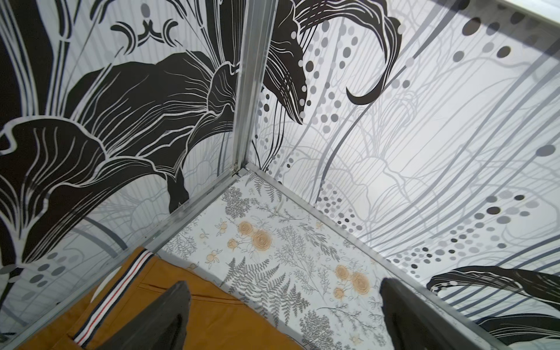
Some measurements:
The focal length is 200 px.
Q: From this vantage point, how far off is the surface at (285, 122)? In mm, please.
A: Its depth is about 470mm.
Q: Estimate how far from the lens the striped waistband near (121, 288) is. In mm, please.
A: The camera is 292mm from the striped waistband near (121, 288).
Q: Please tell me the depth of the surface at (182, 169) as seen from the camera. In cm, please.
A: Looks like 36.9cm.
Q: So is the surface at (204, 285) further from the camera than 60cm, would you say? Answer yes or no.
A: no
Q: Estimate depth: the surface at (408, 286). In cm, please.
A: 43.8cm.
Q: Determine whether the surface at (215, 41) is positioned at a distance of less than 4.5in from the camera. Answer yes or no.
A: no
